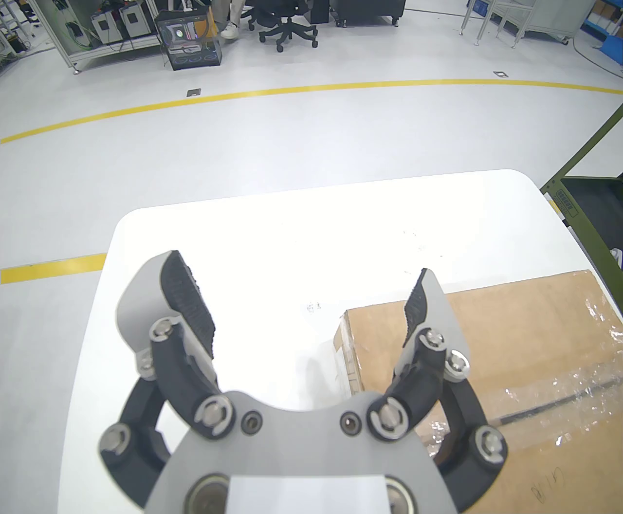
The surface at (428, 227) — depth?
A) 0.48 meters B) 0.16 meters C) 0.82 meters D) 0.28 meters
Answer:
A
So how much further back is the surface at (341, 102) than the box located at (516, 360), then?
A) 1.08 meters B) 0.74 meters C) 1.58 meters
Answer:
C
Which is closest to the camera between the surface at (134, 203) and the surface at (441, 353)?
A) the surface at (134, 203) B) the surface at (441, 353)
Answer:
B
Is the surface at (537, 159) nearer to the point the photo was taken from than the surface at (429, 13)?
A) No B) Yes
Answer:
B
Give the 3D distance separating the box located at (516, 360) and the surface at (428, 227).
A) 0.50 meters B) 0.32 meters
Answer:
B
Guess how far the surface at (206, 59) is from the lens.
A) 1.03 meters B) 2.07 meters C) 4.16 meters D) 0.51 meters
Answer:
B
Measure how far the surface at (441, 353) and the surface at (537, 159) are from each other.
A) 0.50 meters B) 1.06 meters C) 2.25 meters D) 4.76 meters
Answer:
C
